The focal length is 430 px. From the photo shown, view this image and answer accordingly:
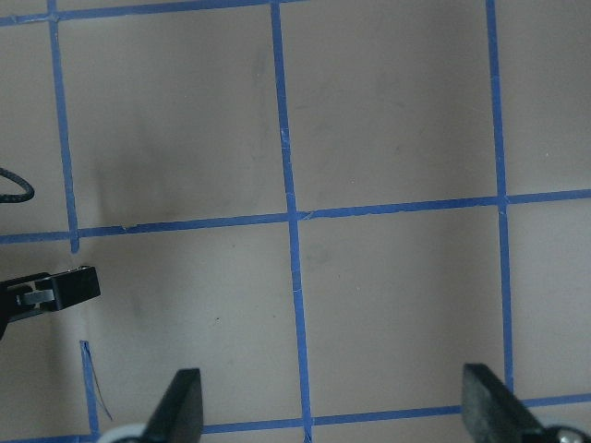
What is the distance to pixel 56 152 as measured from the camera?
47.5 centimetres

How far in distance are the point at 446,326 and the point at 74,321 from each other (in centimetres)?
42.5

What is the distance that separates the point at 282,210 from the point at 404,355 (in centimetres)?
21.9

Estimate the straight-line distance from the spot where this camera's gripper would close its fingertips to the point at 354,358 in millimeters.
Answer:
354

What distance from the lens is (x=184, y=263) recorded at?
0.485 metres

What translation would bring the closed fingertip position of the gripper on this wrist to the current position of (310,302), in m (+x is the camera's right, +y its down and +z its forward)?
(0.003, 0.035, 0.330)

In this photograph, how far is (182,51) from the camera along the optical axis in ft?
1.540

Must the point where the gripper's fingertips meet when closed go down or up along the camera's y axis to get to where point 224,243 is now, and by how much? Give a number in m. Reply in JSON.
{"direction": "up", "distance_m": 0.033}

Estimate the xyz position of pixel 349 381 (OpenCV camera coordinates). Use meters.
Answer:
(0.060, 0.185, 0.497)

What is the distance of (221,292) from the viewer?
0.488 m

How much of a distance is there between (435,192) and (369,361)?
0.681 feet

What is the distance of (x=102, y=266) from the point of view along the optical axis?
0.484m

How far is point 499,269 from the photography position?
0.491m

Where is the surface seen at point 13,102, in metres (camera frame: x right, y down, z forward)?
(-0.313, -0.131, 0.470)

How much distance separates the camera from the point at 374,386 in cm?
49.8

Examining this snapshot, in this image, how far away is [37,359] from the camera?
0.490 m

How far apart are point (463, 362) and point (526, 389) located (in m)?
0.083

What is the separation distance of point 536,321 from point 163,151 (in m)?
0.467

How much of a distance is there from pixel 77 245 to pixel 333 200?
0.960 feet

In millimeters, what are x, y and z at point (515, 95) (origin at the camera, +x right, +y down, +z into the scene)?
(243, -141, 478)

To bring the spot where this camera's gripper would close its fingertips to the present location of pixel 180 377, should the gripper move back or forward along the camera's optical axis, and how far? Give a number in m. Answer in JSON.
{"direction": "back", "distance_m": 0.022}

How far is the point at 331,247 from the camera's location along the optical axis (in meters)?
0.486
